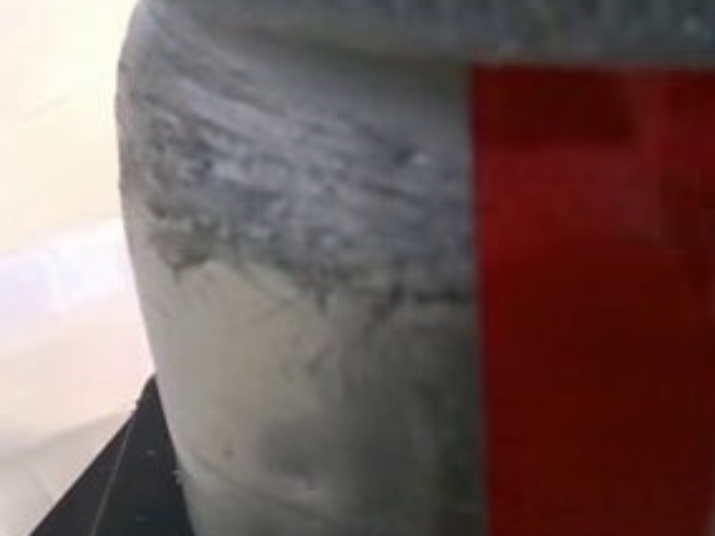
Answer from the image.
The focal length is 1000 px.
Query: What's the range from the camera to pixel column 137, row 157? Tell me briefly.
Result: The camera is separated from pixel column 137, row 157 by 0.059 m.
Query: What is the distance between the camera and pixel column 300, row 474? Tell me briefly.
Result: Along the camera's viewing axis, pixel column 300, row 474 is 0.054 m out.
Query: Tell me the distance from the viewpoint to pixel column 308, row 529. Tell me briefly.
Result: Pixel column 308, row 529 has a depth from the camera of 0.055 m.
